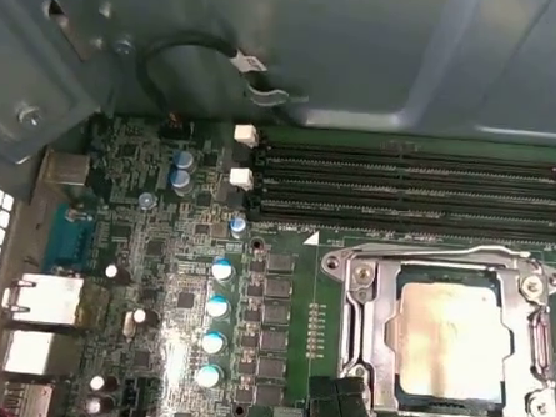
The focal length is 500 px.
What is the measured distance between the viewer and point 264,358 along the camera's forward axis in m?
0.190

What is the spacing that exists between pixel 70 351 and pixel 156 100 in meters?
0.103

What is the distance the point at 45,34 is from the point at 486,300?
0.588ft

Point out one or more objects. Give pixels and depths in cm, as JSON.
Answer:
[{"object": "green motherboard", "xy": [185, 229], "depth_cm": 21.5}, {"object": "cpu cover", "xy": [534, 335], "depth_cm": 19.0}]

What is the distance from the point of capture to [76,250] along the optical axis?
207 millimetres

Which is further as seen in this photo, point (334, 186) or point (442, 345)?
point (334, 186)

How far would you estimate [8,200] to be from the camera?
0.584ft

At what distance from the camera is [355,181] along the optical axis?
0.712 ft

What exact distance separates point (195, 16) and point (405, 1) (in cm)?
7.0

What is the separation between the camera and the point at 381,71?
0.627 ft

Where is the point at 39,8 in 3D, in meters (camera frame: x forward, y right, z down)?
(0.139, -0.066, -0.055)

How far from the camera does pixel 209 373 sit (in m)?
0.187

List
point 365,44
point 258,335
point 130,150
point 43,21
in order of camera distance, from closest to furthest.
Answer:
point 43,21 < point 365,44 < point 258,335 < point 130,150

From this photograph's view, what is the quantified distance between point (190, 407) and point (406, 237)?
0.111 meters

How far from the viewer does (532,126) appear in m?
0.211

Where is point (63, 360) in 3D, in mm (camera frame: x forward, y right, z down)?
(183, -78, 55)

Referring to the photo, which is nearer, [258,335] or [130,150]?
[258,335]

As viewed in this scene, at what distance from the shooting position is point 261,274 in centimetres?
20.7
